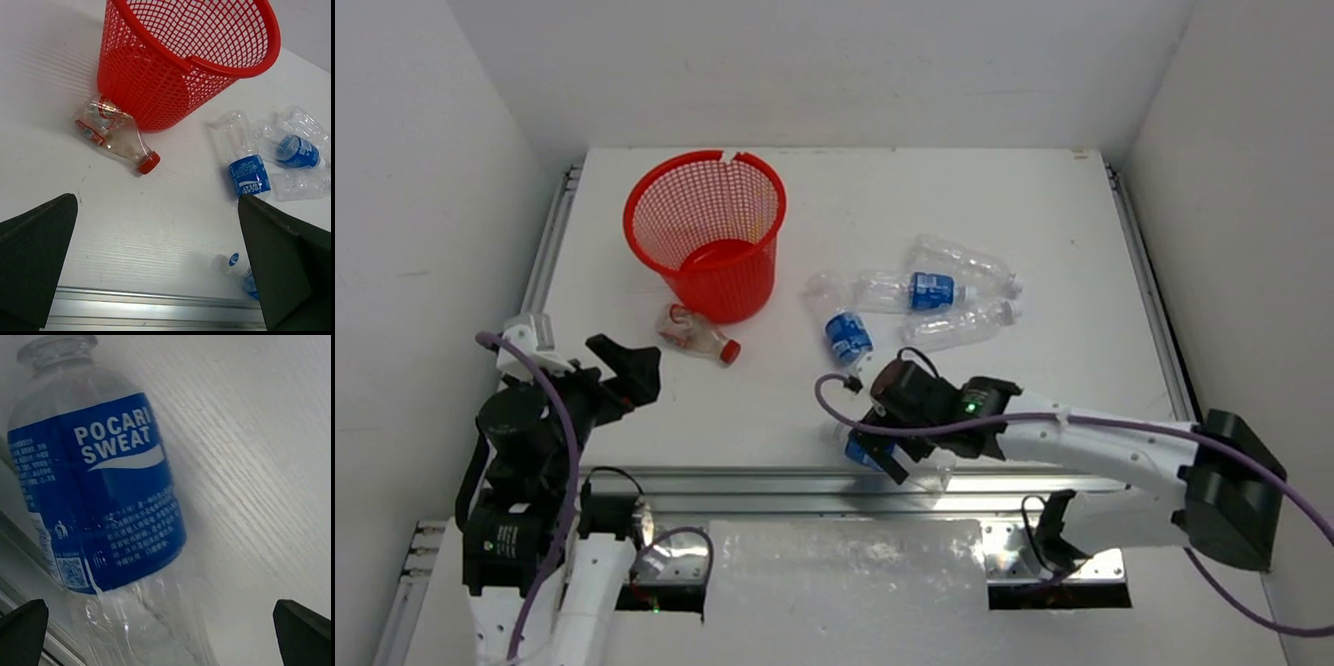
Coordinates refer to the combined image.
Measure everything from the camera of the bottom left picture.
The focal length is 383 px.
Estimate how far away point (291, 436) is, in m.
0.201
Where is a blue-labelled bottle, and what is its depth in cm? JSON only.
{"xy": [106, 508], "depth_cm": 13.5}
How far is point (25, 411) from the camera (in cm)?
13.6
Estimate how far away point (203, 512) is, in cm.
21.1
